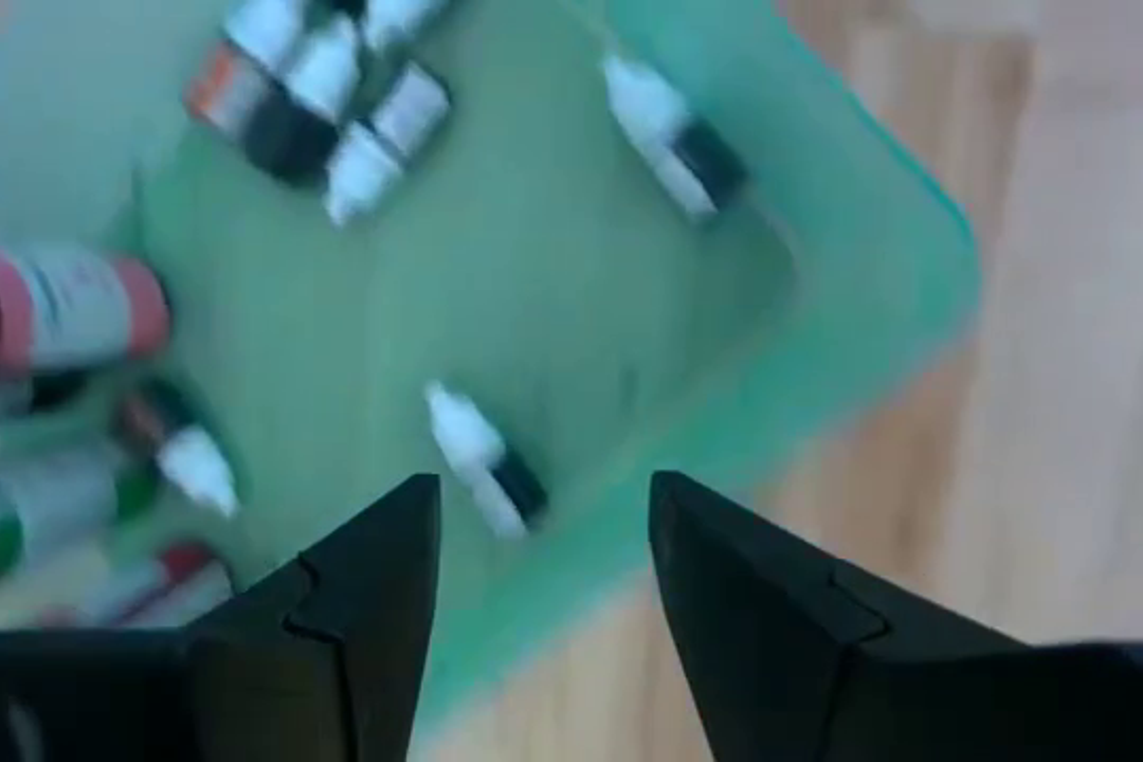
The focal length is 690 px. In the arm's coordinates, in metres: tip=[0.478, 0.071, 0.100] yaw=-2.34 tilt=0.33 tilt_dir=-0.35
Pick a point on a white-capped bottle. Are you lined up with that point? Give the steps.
White-capped bottle: pixel (504, 485)
Spot straight below the gripper: (568, 435)
Gap right in the image ≈ -0.017 m
Gap up in the image ≈ -0.012 m
Image right, in the arm's axes = (cos(yaw), sin(yaw)) = (cos(-2.34), sin(-2.34)) = (-0.696, -0.718)
Image up, in the arm's axes = (-sin(yaw), cos(yaw)) = (0.718, -0.696)
Move = gap right × image right + gap up × image up = -0.017 × (-0.696, -0.718) + (-0.012) × (0.718, -0.696) = (0.003, 0.021) m
New position = tip + move = (0.478, 0.071) + (0.003, 0.021) = (0.481, 0.092) m
Distance to move = √(0.003² + 0.021²) = 0.021 m
Lined up (within 0.02 m)? 0.021 ≥ 0.02, so no
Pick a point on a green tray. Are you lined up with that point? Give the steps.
Green tray: pixel (663, 346)
Spot straight below the gripper: (568, 435)
Gap right in the image ≈ 0.028 m
Gap up in the image ≈ 0.027 m
Image right, in the arm's axes = (cos(yaw), sin(yaw)) = (cos(-2.34), sin(-2.34)) = (-0.696, -0.718)
Image up, in the arm's axes = (-sin(yaw), cos(yaw)) = (0.718, -0.696)
Move = gap right × image right + gap up × image up = 0.028 × (-0.696, -0.718) + 0.027 × (0.718, -0.696) = (0.000, -0.039) m
New position = tip + move = (0.478, 0.071) + (0.000, -0.039) = (0.478, 0.032) m
Distance to move = √(0.000² + (-0.039)²) = 0.039 m
Lined up (within 0.02 m)? 0.039 ≥ 0.02, so no
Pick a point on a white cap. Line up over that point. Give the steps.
White cap: pixel (320, 81)
Spot straight below the gripper: (568, 435)
Gap right in the image ≈ -0.068 m
Gap up in the image ≈ 0.100 m
Image right, in the arm's axes = (cos(yaw), sin(yaw)) = (cos(-2.34), sin(-2.34)) = (-0.696, -0.718)
Image up, in the arm's axes = (-sin(yaw), cos(yaw)) = (0.718, -0.696)
Move = gap right × image right + gap up × image up = -0.068 × (-0.696, -0.718) + 0.100 × (0.718, -0.696) = (0.119, -0.021) m
New position = tip + move = (0.478, 0.071) + (0.119, -0.021) = (0.597, 0.050) m
Distance to move = √(0.119² + (-0.021)²) = 0.121 m
Lined up already (within 0.02 m)? 0.121 ≥ 0.02, so no
